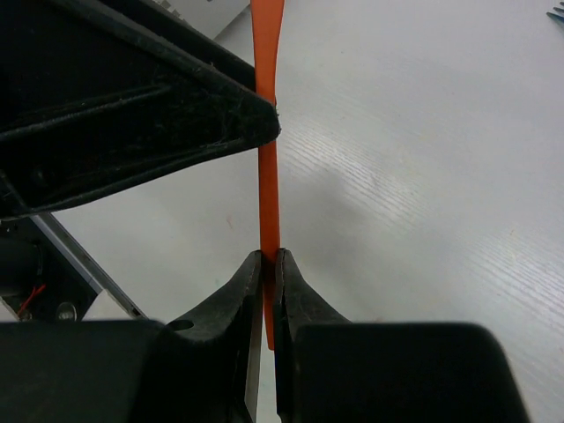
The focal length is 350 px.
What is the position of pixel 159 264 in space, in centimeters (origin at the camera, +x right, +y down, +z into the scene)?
(-12.0, 4.9, 33.4)

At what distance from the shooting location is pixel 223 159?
1.066 feet

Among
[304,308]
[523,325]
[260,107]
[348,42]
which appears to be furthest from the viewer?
[348,42]

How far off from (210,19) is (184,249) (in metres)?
0.208

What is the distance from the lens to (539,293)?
23.0 centimetres

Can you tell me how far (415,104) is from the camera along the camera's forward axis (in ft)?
0.897

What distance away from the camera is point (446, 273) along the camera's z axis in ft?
0.822

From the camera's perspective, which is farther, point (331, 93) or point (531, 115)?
point (331, 93)

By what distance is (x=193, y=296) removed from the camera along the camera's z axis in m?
0.317

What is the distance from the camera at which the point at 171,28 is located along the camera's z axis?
0.405ft

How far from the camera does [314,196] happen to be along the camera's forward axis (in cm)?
29.1

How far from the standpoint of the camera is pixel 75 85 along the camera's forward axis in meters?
0.095

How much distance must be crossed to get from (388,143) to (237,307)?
0.227 m

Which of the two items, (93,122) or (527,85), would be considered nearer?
(93,122)

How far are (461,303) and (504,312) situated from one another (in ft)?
0.089

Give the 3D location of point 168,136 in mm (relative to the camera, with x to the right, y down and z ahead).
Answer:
(-36, -24, 107)

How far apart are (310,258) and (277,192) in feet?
0.512

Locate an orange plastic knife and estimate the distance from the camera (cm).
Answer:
(267, 175), 13.3 cm
